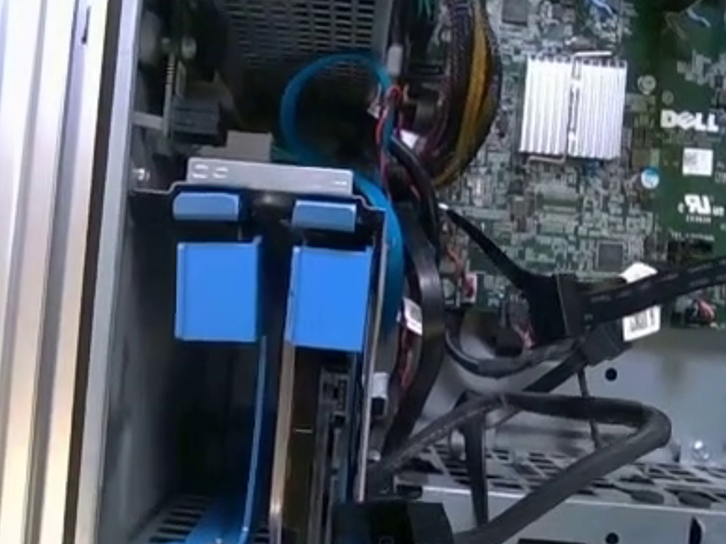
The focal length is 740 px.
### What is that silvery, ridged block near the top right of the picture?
It is a metal heat sink with fins, mounted on the circuit board.

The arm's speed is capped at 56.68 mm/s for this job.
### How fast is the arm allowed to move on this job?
The arm may move at up to 56.68 mm/s.

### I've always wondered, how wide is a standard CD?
A standard CD is 120 mm, or 12 cm, in diameter.

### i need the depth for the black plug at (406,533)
14.8 centimeters.

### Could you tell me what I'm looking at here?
This is the inside of an open computer case, with blue plastic drive holders, bundles of cables and a green circuit board.

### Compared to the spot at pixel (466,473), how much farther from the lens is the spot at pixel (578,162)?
7.0 centimeters.

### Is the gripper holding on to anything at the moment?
I can't make out a gripper clearly in this view, and nothing can be seen being held.

